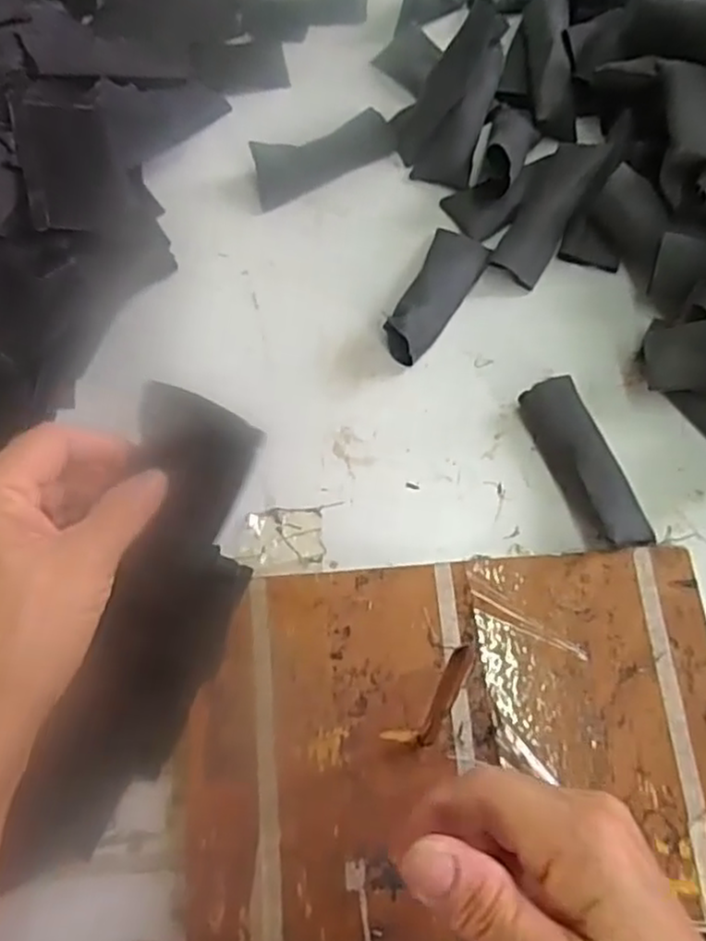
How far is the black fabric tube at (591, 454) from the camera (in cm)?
40.6
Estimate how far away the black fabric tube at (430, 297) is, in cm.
45.2
